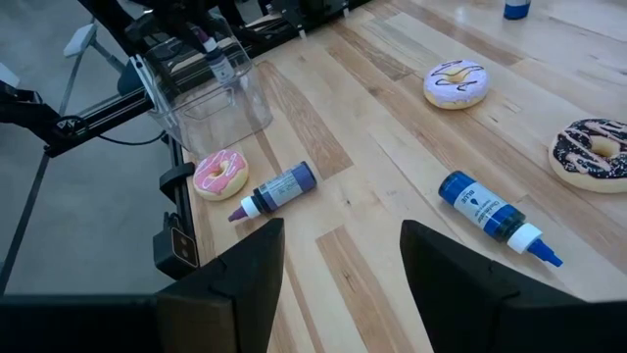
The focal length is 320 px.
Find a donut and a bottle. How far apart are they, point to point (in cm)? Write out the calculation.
Donut: at (589, 146), depth ≈ 31.4 cm
Bottle: at (495, 216), depth ≈ 29.2 cm
Gap across the image ≈ 12.7 cm
Depth gap = 31.4 − 29.2 = 2.2 cm
Straight-line distance = √(gap across the image² + depth gap²) = √(12.7² + 2.2²) = 12.9 cm
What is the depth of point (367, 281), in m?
0.321
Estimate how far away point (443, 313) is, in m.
0.078
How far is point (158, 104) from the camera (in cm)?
59.0
